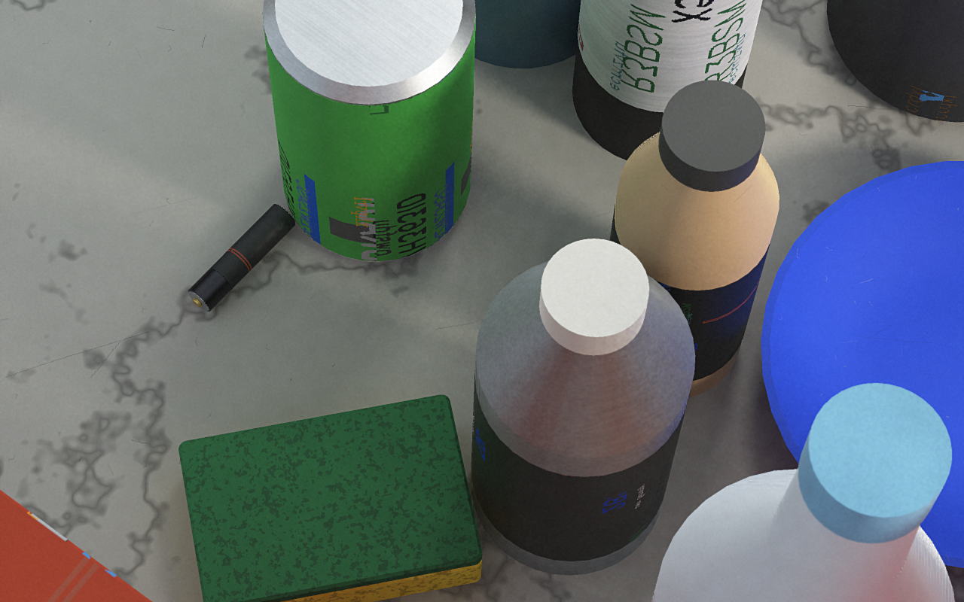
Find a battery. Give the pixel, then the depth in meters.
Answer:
[241,257], 0.857 meters

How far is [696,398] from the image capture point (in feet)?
2.789

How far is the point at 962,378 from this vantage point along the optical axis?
33.48 inches

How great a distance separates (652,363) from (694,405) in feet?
0.451

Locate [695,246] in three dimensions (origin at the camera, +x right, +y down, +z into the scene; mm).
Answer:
(64, -16, 747)

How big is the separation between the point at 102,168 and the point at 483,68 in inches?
5.56

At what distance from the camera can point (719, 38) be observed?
81.0 cm

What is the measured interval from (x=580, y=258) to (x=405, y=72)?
3.97 inches

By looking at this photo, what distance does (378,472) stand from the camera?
2.658 feet

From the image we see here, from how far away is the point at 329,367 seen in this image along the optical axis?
852mm

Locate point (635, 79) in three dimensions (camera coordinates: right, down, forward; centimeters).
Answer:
(5.1, -7.4, 83.4)

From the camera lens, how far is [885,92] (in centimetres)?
88.7

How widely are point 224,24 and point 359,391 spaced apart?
0.501 ft

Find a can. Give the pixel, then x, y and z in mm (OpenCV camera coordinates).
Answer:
(373, 119), at (-34, -56, 769)

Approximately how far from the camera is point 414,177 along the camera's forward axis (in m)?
0.812

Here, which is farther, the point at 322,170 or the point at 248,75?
the point at 248,75

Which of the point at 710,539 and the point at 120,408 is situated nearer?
the point at 710,539

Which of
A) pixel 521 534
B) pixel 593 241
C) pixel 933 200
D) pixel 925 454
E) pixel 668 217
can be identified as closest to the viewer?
pixel 925 454

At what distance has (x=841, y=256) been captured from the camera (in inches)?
33.68
